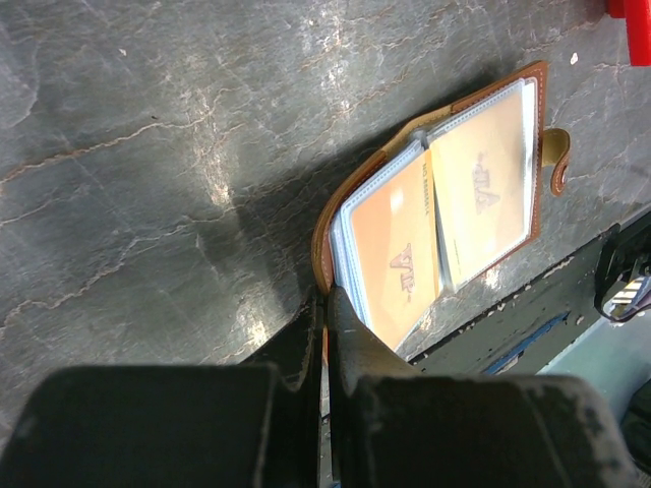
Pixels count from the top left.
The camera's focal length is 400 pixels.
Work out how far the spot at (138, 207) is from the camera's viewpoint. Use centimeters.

11.9

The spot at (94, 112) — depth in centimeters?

10.4

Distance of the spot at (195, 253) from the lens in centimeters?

13.5

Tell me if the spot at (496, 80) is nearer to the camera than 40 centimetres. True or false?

True

